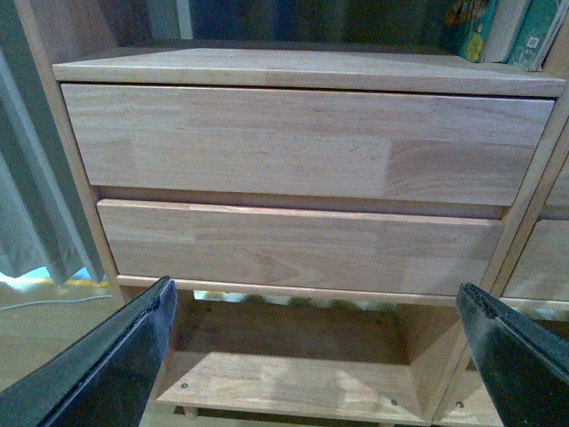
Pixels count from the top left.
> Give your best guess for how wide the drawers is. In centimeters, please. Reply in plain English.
Around 12.6 centimeters, I'd say.
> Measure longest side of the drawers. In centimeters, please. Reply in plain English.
I make the drawers about 54.5 centimeters.
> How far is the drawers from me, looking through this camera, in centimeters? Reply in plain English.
I'd estimate 41.5 centimeters.
